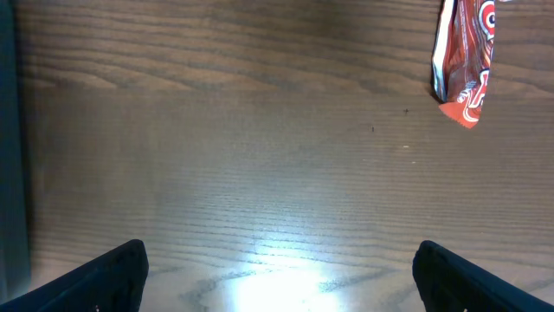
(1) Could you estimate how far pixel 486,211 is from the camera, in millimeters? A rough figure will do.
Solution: roughly 288 mm
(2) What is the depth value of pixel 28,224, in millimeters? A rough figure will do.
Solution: roughly 281 mm
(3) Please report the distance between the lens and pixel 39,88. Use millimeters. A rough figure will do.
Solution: roughly 273 mm
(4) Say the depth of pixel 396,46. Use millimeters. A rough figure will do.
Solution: roughly 276 mm
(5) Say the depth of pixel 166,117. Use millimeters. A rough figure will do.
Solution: roughly 276 mm
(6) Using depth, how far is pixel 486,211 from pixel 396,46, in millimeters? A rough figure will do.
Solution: roughly 193 mm
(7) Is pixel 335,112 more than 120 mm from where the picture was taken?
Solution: yes
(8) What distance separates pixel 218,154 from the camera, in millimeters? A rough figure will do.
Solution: roughly 280 mm
